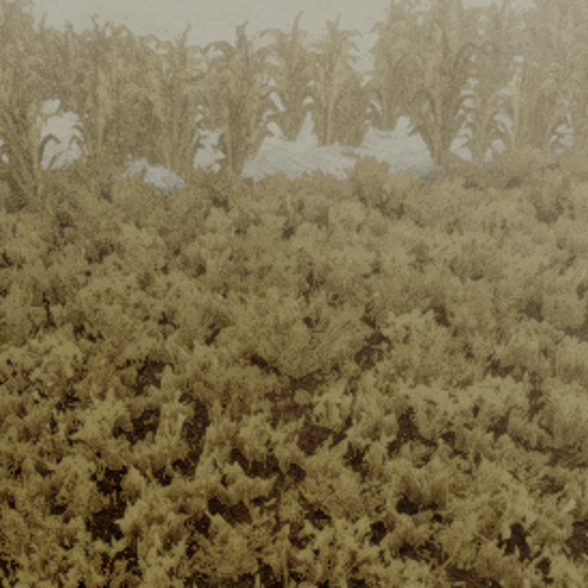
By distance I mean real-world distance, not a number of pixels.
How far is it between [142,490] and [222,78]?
7.80m

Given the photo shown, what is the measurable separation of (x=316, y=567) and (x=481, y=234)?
186 inches

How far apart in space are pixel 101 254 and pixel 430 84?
5566 millimetres

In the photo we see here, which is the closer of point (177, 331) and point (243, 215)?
point (177, 331)

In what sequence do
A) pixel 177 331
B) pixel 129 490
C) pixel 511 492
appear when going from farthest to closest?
pixel 177 331 → pixel 129 490 → pixel 511 492

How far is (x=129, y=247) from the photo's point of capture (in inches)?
321

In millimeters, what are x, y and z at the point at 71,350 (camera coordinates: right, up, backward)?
(-2133, -539, -6322)

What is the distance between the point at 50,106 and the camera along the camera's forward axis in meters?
12.7

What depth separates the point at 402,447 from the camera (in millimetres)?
6109

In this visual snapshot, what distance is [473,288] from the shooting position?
7125mm

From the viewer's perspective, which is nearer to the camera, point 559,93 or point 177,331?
point 177,331

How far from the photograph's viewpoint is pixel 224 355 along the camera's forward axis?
22.1ft

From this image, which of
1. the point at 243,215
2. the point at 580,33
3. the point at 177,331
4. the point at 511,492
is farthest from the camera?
the point at 580,33

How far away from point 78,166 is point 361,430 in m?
5.62

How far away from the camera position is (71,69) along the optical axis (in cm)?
1159

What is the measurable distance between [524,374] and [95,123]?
20.7 feet

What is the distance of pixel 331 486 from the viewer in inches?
231

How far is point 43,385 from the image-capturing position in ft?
21.0

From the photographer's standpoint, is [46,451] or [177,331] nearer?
[46,451]

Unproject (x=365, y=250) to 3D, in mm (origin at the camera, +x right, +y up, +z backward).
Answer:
(803, 534, -8368)

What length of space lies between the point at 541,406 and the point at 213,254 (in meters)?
3.88

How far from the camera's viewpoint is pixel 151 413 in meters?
6.50

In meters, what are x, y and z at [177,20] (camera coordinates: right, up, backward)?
(-3.23, 7.42, -18.13)
